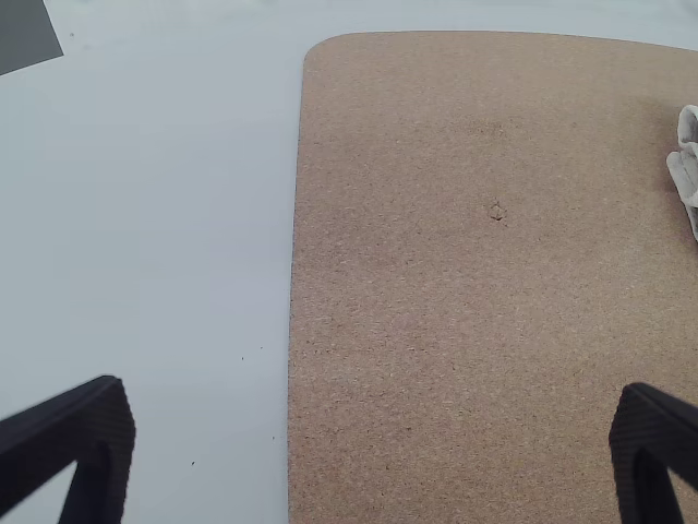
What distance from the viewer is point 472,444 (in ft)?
0.922

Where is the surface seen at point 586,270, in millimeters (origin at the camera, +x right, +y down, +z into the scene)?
(122, -2, 331)

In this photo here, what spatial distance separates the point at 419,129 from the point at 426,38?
0.107m

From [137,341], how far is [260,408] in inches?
3.33

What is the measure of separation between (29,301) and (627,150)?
41.8 cm

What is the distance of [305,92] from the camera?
414mm

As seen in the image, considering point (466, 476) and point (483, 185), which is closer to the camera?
point (466, 476)

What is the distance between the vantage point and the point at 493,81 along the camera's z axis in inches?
16.41

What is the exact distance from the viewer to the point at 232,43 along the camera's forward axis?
454mm

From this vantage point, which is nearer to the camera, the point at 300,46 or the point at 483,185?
the point at 483,185

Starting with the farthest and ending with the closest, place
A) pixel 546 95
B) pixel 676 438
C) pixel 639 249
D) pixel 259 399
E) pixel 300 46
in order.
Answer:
pixel 300 46
pixel 546 95
pixel 639 249
pixel 259 399
pixel 676 438

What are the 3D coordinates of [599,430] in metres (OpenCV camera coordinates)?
(0.115, 0.081, 0.281)

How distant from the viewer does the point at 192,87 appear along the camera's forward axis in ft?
1.395

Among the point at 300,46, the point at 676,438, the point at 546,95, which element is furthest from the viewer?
the point at 300,46

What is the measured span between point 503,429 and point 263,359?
0.129m

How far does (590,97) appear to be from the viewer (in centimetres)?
40.8

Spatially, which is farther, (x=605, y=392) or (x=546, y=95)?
(x=546, y=95)

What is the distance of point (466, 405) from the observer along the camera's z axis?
29.2 centimetres

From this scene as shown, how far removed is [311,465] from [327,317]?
0.082 meters

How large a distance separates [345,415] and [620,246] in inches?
7.52

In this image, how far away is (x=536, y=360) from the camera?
0.995 feet

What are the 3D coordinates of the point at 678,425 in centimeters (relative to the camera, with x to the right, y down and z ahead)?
(4.4, 2.2, 7.5)

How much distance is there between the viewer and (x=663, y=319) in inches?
12.30
